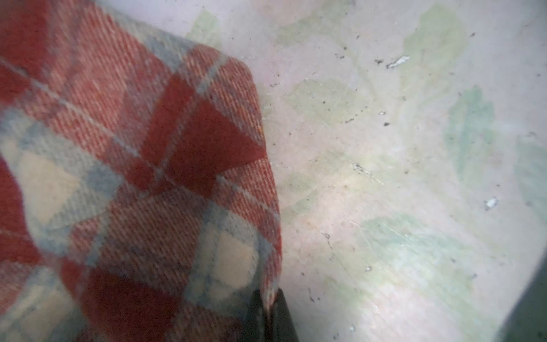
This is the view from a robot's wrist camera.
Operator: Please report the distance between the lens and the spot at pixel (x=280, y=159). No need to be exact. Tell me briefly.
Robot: 0.11 m, roughly.
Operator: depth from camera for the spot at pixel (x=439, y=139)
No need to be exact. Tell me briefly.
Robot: Looks like 0.10 m.
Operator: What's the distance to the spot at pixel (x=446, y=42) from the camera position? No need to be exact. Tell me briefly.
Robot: 0.10 m.
